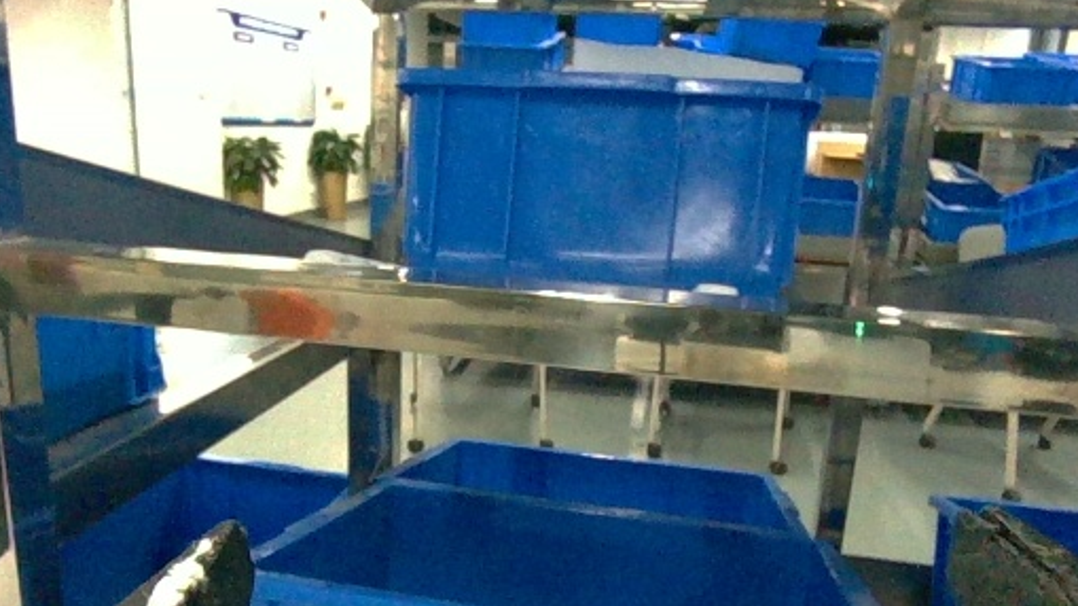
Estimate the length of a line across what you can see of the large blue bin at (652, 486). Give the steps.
Real size ≈ 47.5 cm
Edges: (421, 455), (792, 506)
Size in the image = √((792 − 421)² + (506 − 455)²) = 374 px
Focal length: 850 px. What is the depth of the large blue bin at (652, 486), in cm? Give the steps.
Distance = focal length × real size / size in the image = 850 × 47.5 / 374 = 108.0 cm
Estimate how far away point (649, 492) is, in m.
1.197
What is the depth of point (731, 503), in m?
1.168
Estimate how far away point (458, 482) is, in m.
1.239
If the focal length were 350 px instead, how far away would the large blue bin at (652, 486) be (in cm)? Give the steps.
Distance = focal length × real size / size in the image = 350 × 47.5 / 374 = 44.5 cm
